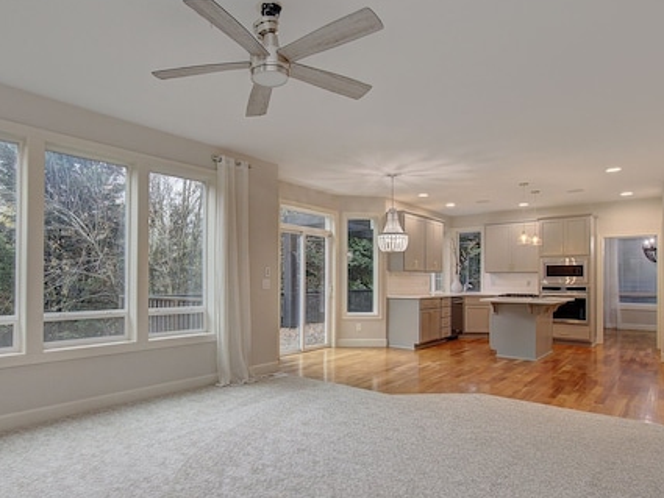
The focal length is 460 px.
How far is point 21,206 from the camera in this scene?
358 cm

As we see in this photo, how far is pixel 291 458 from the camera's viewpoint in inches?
119

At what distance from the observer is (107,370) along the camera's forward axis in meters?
4.07

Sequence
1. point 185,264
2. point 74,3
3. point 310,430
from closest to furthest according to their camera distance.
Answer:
point 74,3
point 310,430
point 185,264

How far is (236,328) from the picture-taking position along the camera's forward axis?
520 cm

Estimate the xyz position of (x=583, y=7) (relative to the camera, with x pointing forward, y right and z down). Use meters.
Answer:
(2.84, 1.36, -1.33)

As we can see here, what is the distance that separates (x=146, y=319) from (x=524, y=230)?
790 centimetres

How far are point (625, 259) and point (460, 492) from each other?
37.7 feet

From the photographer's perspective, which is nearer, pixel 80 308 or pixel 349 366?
pixel 80 308

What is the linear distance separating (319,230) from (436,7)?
5293mm

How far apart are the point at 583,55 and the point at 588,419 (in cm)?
292

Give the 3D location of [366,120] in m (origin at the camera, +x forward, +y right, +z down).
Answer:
(4.61, 0.30, -1.22)

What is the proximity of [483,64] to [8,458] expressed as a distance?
4243mm

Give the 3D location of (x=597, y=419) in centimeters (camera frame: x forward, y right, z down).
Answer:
(422, 225, 148)

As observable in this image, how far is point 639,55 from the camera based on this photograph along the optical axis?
137 inches

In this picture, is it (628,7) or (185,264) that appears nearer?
(628,7)

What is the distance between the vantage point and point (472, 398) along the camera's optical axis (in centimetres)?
480

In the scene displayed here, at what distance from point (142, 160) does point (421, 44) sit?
9.29ft

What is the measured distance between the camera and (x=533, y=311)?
24.2 ft

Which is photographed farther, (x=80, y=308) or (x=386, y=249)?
(x=386, y=249)

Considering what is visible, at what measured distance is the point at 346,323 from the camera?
8236 millimetres

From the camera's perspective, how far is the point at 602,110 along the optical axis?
177 inches

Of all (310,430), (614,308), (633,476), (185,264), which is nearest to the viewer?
(633,476)
